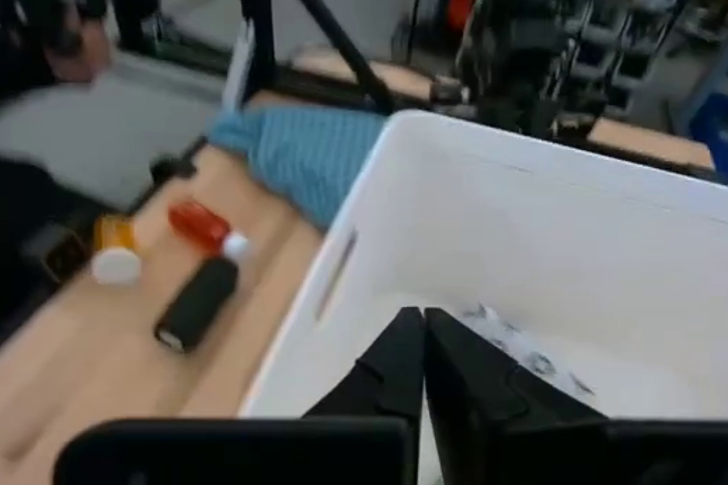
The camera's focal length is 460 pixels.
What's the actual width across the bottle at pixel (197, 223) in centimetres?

3.9 cm

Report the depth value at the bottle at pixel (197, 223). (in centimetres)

51.2 cm

